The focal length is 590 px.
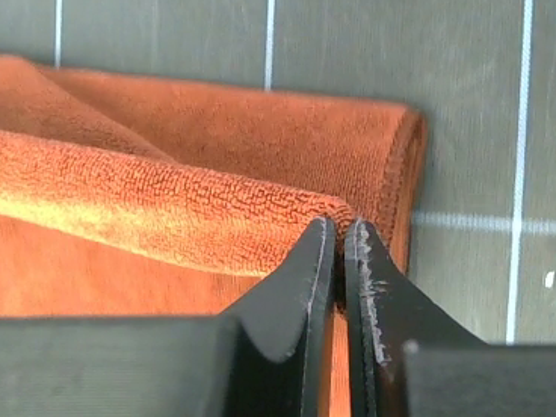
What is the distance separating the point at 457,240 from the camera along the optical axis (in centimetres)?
22.5

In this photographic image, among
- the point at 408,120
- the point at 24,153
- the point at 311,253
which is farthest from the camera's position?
the point at 408,120

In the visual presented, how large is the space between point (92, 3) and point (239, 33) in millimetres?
77

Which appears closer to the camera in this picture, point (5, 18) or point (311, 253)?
point (311, 253)

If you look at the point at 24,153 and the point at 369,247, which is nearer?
the point at 369,247

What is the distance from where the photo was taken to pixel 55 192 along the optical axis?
7.40 inches

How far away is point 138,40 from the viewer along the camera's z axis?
0.273 m

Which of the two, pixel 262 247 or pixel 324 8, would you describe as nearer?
pixel 262 247

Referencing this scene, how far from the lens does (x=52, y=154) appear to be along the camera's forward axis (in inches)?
7.67

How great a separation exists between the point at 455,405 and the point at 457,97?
19.9cm

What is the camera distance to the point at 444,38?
0.722 ft

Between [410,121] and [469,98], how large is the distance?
2.5 cm

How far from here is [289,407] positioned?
0.066 metres

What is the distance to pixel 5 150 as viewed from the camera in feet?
0.647

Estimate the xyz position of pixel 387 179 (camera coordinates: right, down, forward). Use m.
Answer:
(0.040, -0.011, 0.212)

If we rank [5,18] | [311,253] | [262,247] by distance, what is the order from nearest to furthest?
[311,253] < [262,247] < [5,18]

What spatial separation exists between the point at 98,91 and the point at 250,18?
0.076 m

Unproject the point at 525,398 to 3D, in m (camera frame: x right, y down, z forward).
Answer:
(0.013, 0.010, 0.031)

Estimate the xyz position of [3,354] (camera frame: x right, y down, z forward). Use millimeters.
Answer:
(-15, 8, 36)

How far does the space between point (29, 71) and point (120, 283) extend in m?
0.104

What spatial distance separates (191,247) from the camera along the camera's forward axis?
0.600 ft

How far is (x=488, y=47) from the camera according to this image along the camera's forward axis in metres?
0.214

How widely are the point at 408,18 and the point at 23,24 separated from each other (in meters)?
0.189
